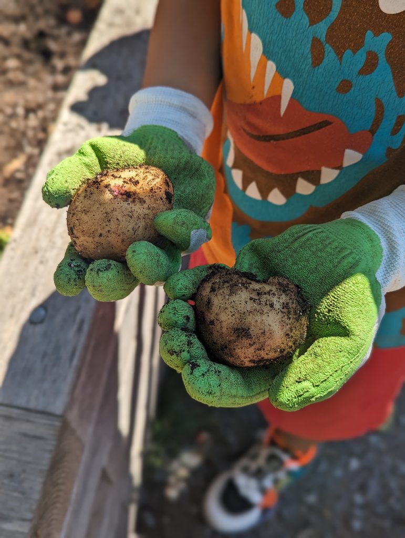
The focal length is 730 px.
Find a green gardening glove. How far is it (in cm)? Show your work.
Pixel: (331, 317)
Endpoints: (184, 381), (381, 259)
Apparent size = sqrt((381 - 184)^2 + (381 - 259)^2) = 232 px
True size ≈ 11.9 cm
Distance = focal length * true size / apparent size = 730 * 11.9 / 232 = 37.4 cm
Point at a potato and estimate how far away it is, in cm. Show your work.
Pixel: (249, 318)
Endpoints: (195, 307), (306, 329)
Apparent size = sqrt((306 - 195)^2 + (329 - 307)^2) = 113 px
True size ≈ 5.8 cm
Distance = focal length * true size / apparent size = 730 * 5.8 / 113 = 37.5 cm
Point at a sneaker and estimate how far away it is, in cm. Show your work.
Pixel: (253, 485)
Endpoints: (209, 524), (315, 445)
Apparent size = sqrt((315 - 209)^2 + (524 - 445)^2) = 132 px
True size ≈ 13.6 cm
Distance = focal length * true size / apparent size = 730 * 13.6 / 132 = 75.2 cm
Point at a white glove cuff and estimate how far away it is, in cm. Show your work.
Pixel: (171, 114)
Endpoints: (130, 101), (211, 127)
Apparent size = sqrt((211 - 130)^2 + (127 - 101)^2) = 85 px
True size ≈ 5.5 cm
Distance = focal length * true size / apparent size = 730 * 5.5 / 85 = 47.2 cm
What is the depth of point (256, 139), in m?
0.454
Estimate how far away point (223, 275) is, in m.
0.380
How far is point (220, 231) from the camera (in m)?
0.516
